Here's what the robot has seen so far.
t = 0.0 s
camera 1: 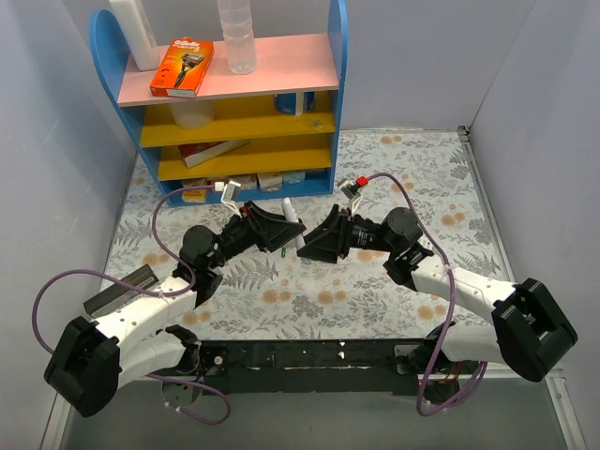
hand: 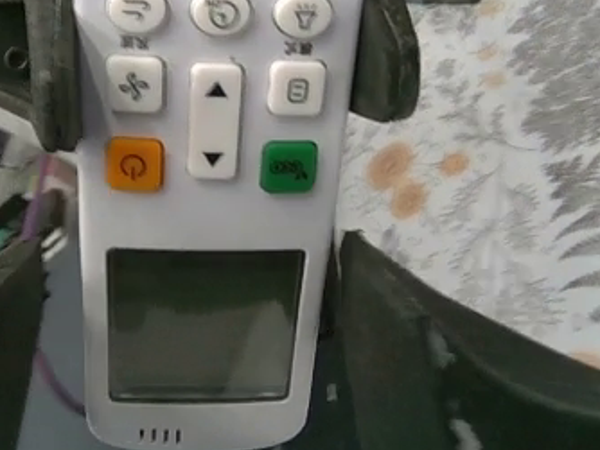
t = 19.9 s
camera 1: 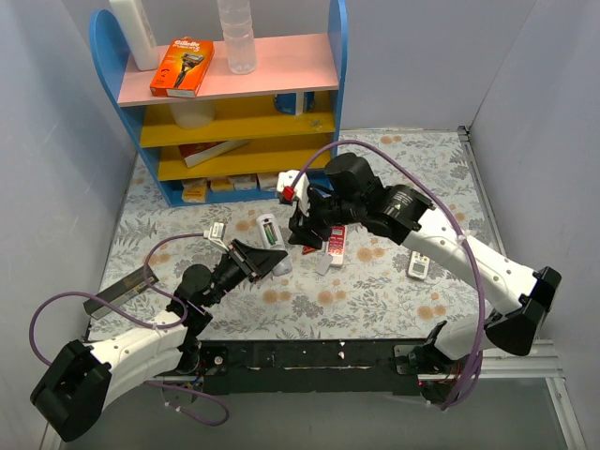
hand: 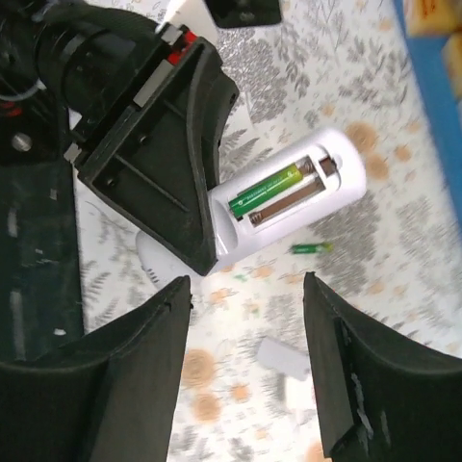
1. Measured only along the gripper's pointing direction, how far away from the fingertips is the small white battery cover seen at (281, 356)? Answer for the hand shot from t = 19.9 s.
0.079 meters
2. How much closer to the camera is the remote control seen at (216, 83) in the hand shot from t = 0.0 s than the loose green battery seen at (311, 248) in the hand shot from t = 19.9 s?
0.308 meters
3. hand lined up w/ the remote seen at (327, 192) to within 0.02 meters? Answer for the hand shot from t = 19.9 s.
no
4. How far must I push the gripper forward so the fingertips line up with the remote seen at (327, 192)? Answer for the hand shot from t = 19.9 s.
0.067 meters
